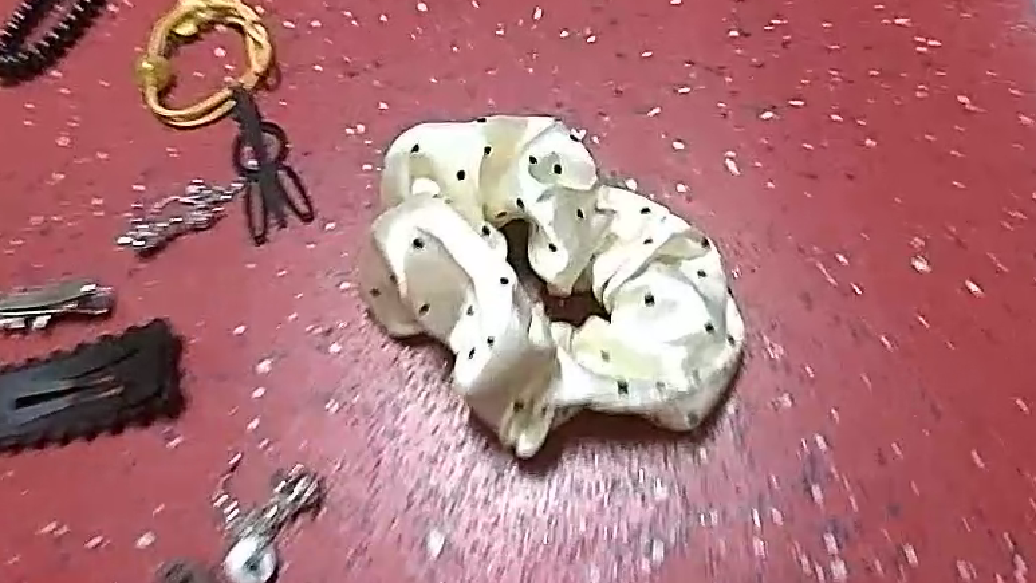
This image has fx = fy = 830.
**Question:** what length is the white scrunchie
No need to be exact. Tell me briefly.
**Answer:** The length of the white scrunchie is about 101 mm.

**Question:** Need depth of the white scrunchie from the camera. No need to be exact. Tell me briefly.
**Answer:** The white scrunchie lies at roughly 196 mm from the camera.

